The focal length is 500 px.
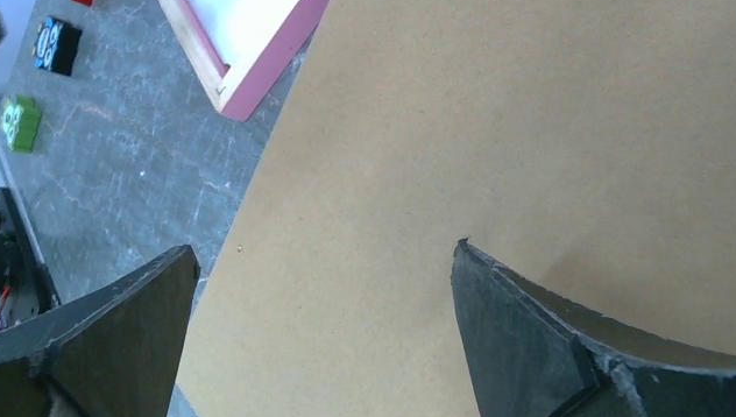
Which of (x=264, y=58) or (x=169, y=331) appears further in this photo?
(x=264, y=58)

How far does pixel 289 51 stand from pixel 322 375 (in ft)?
0.558

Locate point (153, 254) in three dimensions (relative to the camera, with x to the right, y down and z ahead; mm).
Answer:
(-152, 32, 344)

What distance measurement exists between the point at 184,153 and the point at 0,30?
0.145 m

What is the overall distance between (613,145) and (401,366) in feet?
0.392

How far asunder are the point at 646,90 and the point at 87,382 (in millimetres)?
180

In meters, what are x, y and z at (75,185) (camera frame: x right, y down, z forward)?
(-0.265, -0.021, 0.433)

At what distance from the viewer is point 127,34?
40.5 centimetres

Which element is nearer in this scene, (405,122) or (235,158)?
(405,122)

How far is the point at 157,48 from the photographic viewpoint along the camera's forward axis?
37.2cm

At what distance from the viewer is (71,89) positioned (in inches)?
18.27

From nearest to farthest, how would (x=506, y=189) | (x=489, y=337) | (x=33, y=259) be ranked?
1. (x=489, y=337)
2. (x=506, y=189)
3. (x=33, y=259)

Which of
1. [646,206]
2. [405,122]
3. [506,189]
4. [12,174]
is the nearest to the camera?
[646,206]

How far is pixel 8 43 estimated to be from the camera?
624 mm

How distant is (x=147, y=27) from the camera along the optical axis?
1.266 feet

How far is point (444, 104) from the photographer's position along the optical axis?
0.705ft

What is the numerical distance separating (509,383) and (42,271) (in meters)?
0.488

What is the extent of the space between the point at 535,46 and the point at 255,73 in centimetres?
14.9

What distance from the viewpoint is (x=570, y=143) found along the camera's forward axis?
186 mm

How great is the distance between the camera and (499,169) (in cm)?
20.0

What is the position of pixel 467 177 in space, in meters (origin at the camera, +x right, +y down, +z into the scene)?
(0.040, -0.013, 0.207)

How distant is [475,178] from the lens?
20.5cm

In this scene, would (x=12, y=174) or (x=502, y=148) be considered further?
(x=12, y=174)
